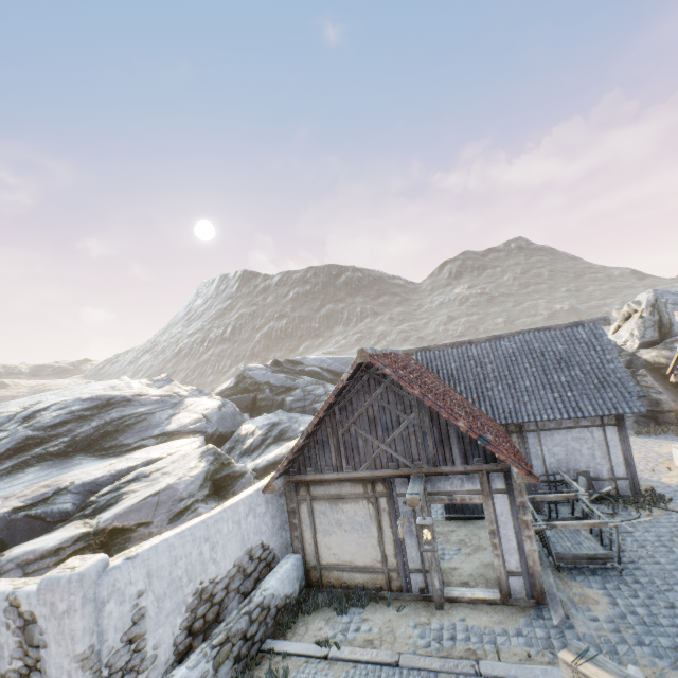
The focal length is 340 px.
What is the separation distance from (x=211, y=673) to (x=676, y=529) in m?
12.0

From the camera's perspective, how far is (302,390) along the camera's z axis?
2652 cm

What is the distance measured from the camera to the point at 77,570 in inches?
203

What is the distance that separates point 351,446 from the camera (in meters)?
8.42

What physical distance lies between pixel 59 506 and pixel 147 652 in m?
8.32

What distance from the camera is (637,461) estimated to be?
14.2 m

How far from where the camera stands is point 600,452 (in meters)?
11.5

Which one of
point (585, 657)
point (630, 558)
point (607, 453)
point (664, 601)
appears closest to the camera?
point (585, 657)

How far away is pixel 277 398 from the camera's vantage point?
2600 cm

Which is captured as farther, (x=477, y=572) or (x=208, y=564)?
(x=477, y=572)

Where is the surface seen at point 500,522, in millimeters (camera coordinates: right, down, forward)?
(3623, 4121, 7602)

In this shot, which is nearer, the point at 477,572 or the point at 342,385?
the point at 342,385

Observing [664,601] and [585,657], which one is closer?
[585,657]

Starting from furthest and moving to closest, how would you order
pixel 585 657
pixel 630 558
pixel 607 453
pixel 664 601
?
pixel 607 453, pixel 630 558, pixel 664 601, pixel 585 657

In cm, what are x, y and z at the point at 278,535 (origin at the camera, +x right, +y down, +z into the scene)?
(-162, 522, 901)

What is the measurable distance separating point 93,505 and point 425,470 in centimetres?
1109

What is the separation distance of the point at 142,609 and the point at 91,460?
12677 millimetres

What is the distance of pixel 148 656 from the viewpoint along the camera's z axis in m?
5.77

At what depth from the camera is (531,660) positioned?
20.0ft

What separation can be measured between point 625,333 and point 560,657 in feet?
76.6

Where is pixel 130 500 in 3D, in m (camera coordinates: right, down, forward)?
(-6.49, 5.04, 10.57)

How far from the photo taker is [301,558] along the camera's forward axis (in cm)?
890

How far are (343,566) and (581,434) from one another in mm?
9154
